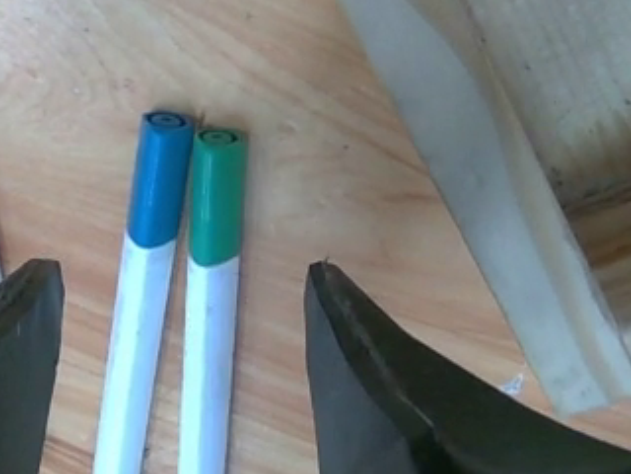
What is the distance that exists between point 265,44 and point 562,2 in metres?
0.061

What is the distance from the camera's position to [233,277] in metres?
0.204

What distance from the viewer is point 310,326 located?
0.141 meters

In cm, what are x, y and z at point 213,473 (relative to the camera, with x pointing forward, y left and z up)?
(23.5, 2.8, -6.4)

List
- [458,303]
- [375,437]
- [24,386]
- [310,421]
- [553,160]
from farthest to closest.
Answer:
[310,421]
[458,303]
[553,160]
[24,386]
[375,437]

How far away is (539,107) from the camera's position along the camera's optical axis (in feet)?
0.598

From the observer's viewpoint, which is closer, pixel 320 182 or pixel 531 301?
pixel 531 301

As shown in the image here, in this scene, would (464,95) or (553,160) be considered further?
(553,160)

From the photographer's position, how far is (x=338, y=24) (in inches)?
7.14

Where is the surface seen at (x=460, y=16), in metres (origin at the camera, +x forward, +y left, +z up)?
(0.129, -0.021, 0.033)

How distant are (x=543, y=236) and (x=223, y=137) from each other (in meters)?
0.077

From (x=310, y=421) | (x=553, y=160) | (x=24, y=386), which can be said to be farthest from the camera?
(x=310, y=421)

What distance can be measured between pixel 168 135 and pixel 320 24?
4.1 cm

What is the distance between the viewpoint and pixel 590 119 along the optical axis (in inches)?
7.22

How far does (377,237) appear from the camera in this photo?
0.673 feet

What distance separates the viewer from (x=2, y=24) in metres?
0.184

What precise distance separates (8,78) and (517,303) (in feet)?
0.402

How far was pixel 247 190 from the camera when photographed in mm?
200

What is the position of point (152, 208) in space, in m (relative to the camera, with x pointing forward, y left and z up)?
(0.192, 0.038, 0.007)

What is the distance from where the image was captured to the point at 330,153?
0.641 feet

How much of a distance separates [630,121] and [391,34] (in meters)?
0.077

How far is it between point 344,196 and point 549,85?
0.168 ft

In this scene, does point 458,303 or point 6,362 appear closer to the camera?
point 6,362
